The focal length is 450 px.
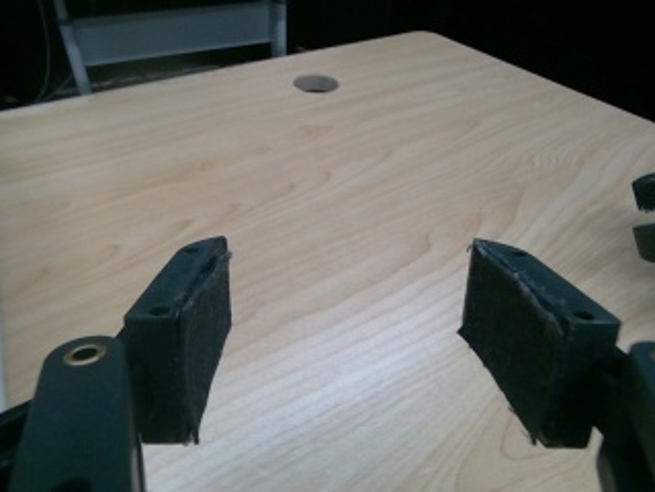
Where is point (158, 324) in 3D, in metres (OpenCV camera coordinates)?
(-0.028, 0.013, 0.071)

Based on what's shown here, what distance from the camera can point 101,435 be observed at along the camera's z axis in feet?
0.172

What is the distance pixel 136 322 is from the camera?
0.071 m

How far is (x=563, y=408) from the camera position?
7.8cm

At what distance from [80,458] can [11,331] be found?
0.258 metres

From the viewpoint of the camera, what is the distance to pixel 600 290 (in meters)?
0.367

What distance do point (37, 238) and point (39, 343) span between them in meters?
0.114

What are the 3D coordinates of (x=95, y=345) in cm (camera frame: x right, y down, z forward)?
(-3.7, 1.6, 6.9)

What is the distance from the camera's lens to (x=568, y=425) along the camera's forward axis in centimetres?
7.9

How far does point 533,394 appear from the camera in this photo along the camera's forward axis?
0.271 feet

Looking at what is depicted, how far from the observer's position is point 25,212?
35.4 centimetres

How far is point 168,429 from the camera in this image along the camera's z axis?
0.076 m

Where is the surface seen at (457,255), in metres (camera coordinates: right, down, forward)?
(0.111, 0.008, 0.389)

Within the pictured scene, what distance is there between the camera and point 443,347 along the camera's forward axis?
313 mm
